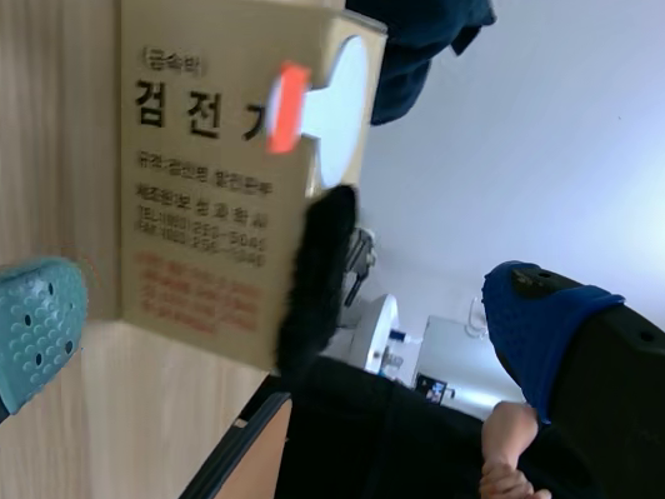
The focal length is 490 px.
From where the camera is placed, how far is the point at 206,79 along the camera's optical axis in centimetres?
21.1

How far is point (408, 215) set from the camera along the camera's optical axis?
2.046 meters

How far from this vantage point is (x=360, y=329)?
2199 millimetres

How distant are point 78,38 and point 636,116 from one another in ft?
4.467

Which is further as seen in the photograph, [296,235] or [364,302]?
[364,302]

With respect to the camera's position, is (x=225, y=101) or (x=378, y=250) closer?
(x=225, y=101)

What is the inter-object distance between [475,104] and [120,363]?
1.298 m

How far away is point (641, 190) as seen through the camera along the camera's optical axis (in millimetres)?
1442

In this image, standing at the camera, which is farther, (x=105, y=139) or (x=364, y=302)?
(x=364, y=302)

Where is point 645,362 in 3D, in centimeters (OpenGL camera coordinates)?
(4.5, -1.6, -6.9)

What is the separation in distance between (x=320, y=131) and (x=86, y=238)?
0.122 meters

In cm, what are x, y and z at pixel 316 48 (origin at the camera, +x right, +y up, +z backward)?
(-0.6, 7.9, -19.3)

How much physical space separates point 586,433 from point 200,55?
19.7cm

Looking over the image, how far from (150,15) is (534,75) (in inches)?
47.65

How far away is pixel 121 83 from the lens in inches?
8.82

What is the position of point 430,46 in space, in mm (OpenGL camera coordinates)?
(118, 245, -596)

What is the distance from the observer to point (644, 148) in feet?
4.270

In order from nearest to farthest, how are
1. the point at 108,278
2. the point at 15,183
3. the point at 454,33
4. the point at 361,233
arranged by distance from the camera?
the point at 15,183 < the point at 108,278 < the point at 454,33 < the point at 361,233

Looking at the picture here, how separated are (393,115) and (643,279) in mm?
1592

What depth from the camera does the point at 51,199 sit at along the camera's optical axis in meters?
0.205

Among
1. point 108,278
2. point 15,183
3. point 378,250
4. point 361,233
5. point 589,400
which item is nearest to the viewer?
point 589,400

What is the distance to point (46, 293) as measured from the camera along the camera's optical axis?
0.090 meters

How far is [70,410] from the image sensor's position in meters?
0.247
